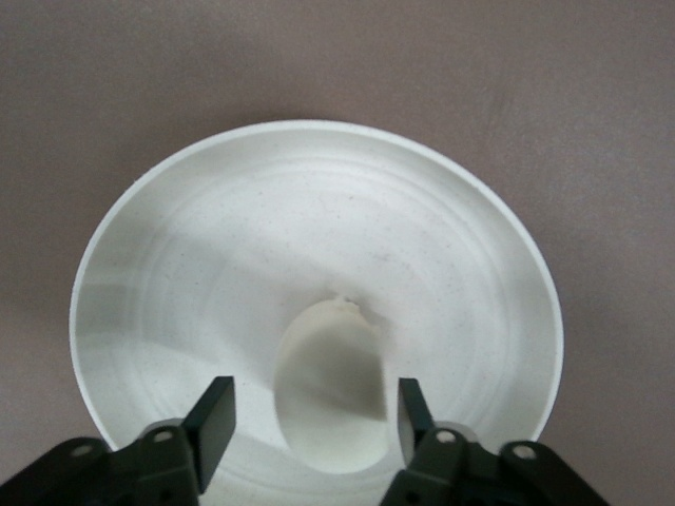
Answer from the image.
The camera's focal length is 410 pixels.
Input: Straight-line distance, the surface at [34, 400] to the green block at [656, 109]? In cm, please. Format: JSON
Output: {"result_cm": null}
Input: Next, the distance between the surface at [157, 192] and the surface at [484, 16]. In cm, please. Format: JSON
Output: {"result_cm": 13.3}
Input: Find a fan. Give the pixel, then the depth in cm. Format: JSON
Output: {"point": null, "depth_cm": null}
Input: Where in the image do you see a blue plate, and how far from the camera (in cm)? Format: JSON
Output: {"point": null, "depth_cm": null}
